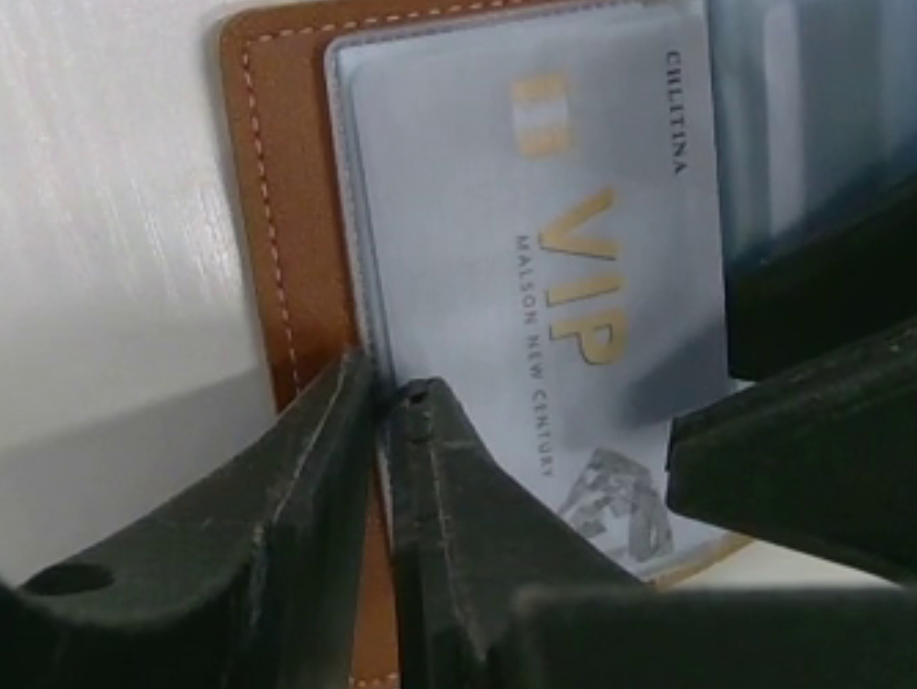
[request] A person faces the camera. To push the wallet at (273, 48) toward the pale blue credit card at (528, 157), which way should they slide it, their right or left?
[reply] left
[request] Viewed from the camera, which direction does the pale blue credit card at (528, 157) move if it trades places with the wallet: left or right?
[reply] left
